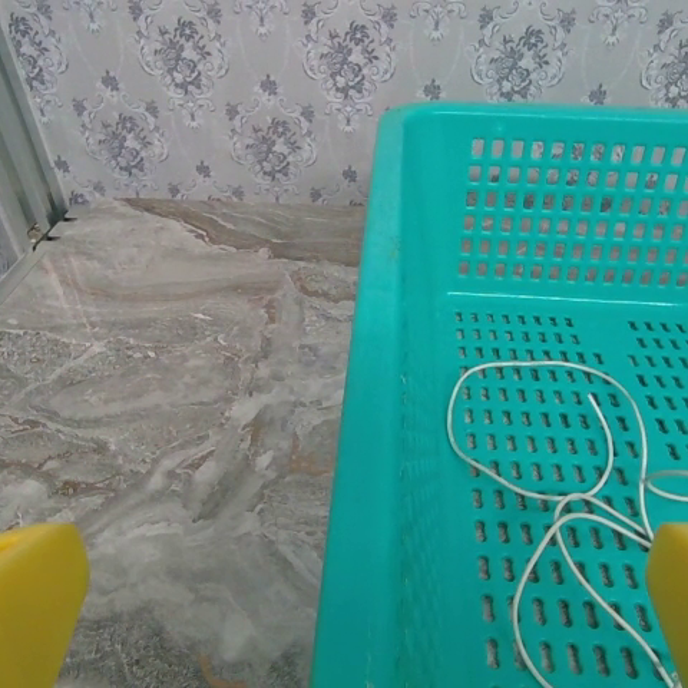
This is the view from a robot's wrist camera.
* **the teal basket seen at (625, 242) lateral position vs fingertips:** right 15 centimeters
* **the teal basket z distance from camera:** 31 centimeters
